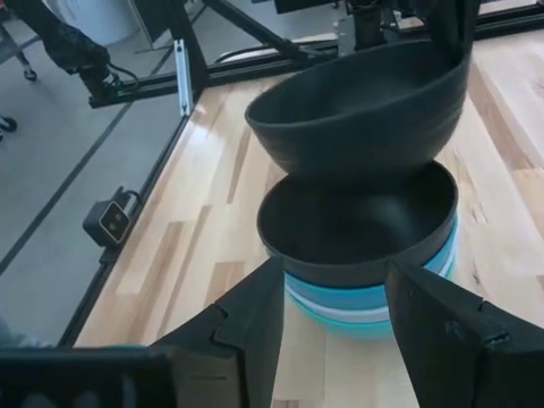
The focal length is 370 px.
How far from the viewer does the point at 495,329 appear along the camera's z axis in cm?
6.0

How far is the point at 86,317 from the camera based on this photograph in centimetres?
43.2

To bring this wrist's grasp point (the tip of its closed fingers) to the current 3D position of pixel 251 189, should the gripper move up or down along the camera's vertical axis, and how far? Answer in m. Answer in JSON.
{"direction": "up", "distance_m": 0.039}

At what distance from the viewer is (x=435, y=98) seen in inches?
7.55

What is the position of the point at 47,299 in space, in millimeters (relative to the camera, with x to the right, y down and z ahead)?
(-949, 406, 1622)

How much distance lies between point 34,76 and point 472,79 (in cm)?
431.1

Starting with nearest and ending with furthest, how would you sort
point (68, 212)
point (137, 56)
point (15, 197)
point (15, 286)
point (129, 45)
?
point (15, 286) → point (68, 212) → point (15, 197) → point (137, 56) → point (129, 45)

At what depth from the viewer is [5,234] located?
6.779 ft

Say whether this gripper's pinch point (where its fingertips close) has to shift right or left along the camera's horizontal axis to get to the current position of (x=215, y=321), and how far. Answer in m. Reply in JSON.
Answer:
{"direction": "left", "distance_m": 0.029}

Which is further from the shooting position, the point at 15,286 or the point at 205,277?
the point at 15,286

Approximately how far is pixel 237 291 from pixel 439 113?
0.559 feet

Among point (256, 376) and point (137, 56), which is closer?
point (256, 376)

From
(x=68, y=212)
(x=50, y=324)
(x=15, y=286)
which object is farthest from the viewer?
(x=68, y=212)

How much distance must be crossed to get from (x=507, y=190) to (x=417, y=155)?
261 mm

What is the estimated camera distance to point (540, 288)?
0.314 m

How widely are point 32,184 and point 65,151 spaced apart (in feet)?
1.074

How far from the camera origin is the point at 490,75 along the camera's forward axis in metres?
0.575

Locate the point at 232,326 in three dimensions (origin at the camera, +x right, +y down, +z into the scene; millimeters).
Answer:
(-7, 21, 65)

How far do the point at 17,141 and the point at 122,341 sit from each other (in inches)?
123.03

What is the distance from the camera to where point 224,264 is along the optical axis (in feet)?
1.429

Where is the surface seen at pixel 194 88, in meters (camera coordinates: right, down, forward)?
(-0.160, -0.240, 0.782)

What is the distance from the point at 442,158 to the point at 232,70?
0.515m

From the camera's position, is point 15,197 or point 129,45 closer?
point 15,197

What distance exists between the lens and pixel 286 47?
2.430 feet

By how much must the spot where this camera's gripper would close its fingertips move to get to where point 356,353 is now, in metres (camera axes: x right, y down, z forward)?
(0.056, 0.113, 0.213)

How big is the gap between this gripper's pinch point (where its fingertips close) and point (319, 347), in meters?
0.253

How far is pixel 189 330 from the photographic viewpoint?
2.52 inches
